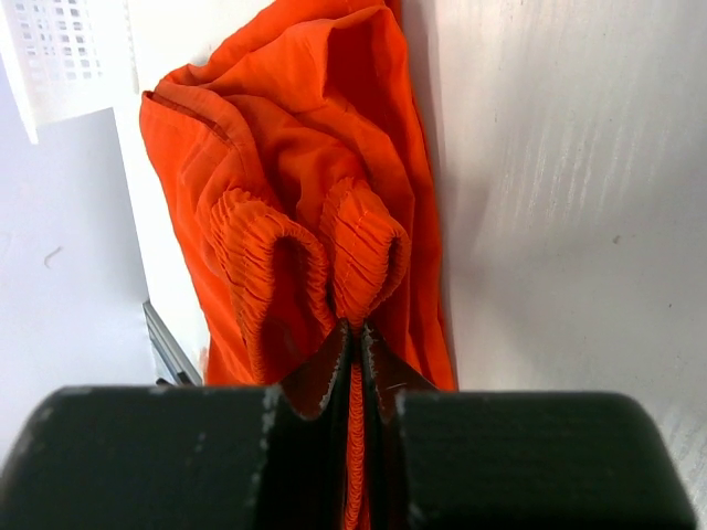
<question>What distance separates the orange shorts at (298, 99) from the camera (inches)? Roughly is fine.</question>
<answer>7 inches.</answer>
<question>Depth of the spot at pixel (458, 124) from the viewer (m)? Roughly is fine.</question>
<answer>0.16 metres.</answer>
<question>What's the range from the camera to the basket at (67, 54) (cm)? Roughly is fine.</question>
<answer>42 centimetres.</answer>
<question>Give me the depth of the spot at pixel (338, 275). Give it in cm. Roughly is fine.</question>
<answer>15 centimetres.</answer>
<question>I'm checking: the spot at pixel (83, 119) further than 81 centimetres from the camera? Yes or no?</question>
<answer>No.</answer>
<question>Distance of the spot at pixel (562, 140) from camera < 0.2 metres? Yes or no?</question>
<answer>Yes.</answer>
